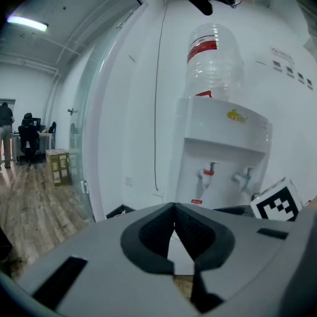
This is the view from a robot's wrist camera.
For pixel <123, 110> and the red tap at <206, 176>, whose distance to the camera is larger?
Pixel <123, 110>
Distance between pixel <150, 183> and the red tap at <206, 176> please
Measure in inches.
21.0 inches
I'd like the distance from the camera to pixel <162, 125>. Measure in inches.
22.8 inches
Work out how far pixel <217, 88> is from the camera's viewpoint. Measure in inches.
9.6 inches
